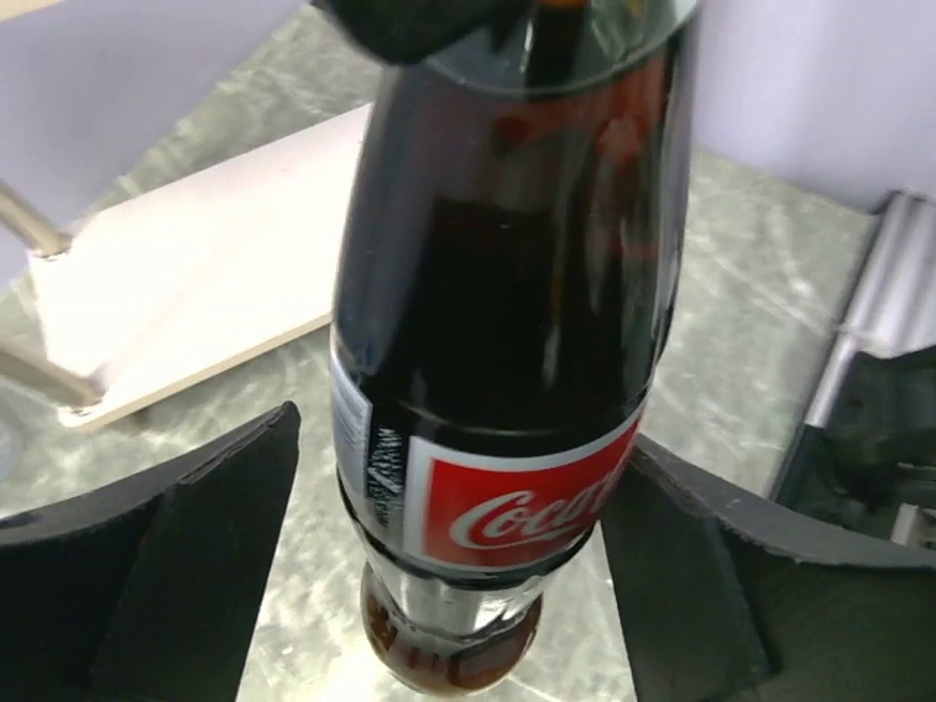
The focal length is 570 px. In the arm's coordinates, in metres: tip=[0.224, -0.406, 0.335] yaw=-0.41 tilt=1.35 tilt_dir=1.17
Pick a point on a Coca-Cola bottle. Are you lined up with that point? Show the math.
Coca-Cola bottle: at (505, 293)
Where the gripper would land if it went straight down: (443, 422)
Offset right in the image ≈ 0.015 m
Offset up in the image ≈ -0.011 m (measured parallel to the ground, though from here the point appears above the landing spot)
Image right, in the arm's axes = (cos(yaw), sin(yaw)) = (cos(-0.41), sin(-0.41)) = (0.917, -0.399)
Image up, in the arm's axes = (-sin(yaw), cos(yaw)) = (0.399, 0.917)
Move = offset right * image right + offset up * image up = 0.015 * (0.917, -0.399) + (-0.011) * (0.399, 0.917) = (0.009, -0.016) m
Goal = tip + move = (0.224, -0.406) + (0.009, -0.016) = (0.233, -0.422) m
Distance to move = sqrt(0.009^2 + (-0.016)^2) = 0.018 m
Lined up (within 0.02 m)? 0.018 < 0.02, so yes
